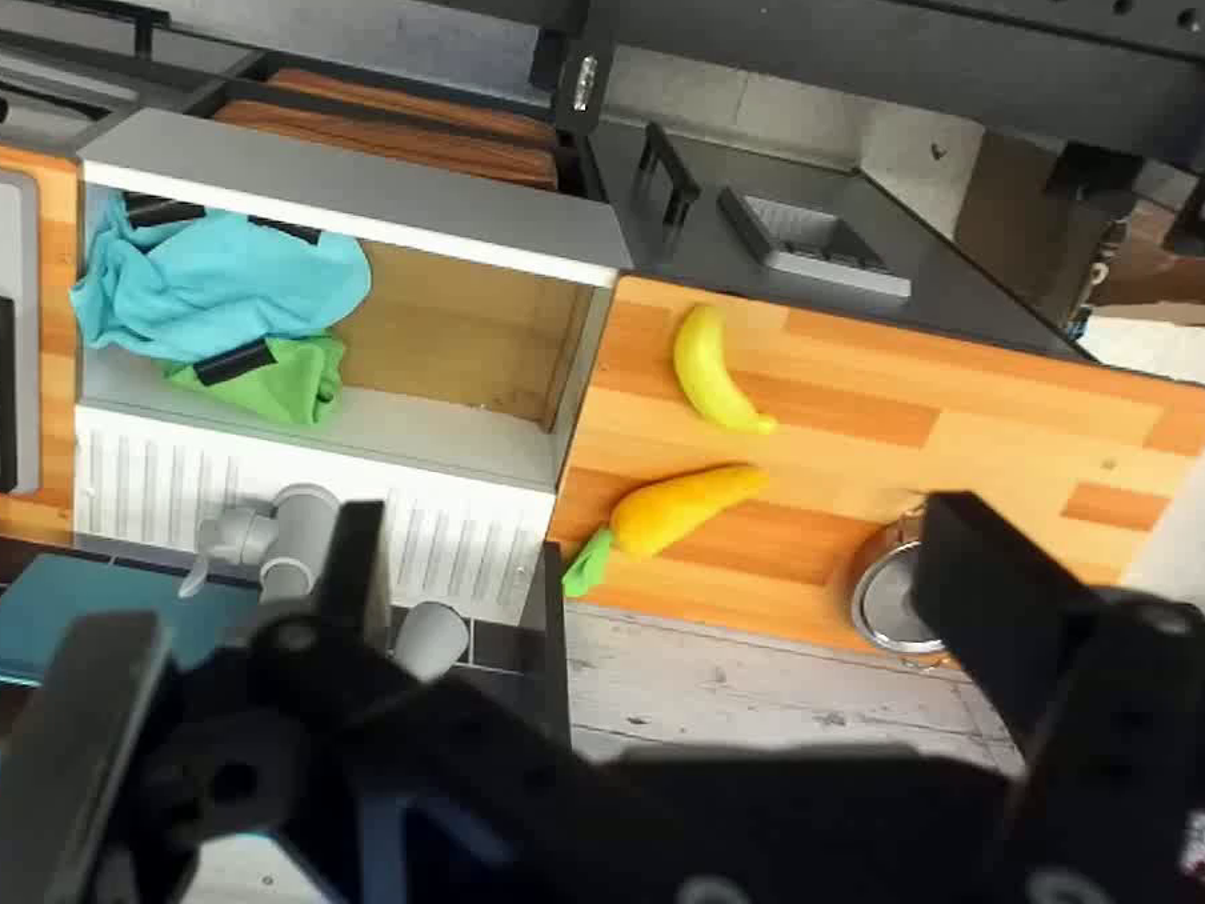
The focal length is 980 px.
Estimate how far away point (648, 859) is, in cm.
7.3
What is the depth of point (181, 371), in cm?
68.3
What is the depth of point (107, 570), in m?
0.688
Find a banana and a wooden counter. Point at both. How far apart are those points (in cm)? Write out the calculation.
Banana: pixel (708, 374), depth ≈ 62.7 cm
Wooden counter: pixel (1025, 436), depth ≈ 65.1 cm
Gap across the image ≈ 22.0 cm
Depth gap = 65.1 - 62.7 = 2.4 cm
Straight-line distance = sqrt(gap across the image^2 + depth gap^2) = sqrt(22.0^2 + 2.4^2) = 22.1 cm
